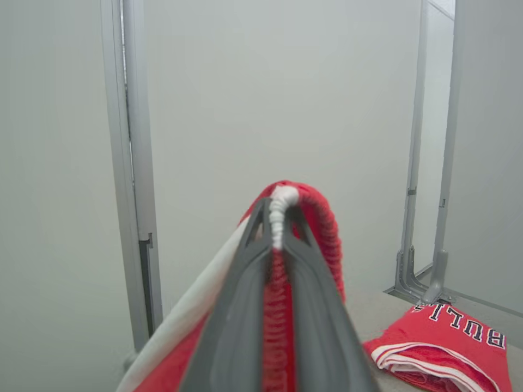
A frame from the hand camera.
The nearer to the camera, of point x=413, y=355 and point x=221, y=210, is point x=413, y=355.
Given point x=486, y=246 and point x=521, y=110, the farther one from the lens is point x=486, y=246.
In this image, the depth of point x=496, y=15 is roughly 0.80 metres.
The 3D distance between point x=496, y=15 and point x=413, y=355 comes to 1.13 metres.
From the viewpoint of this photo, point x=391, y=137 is 0.99 metres away.
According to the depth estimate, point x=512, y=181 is 0.83 metres from the camera.
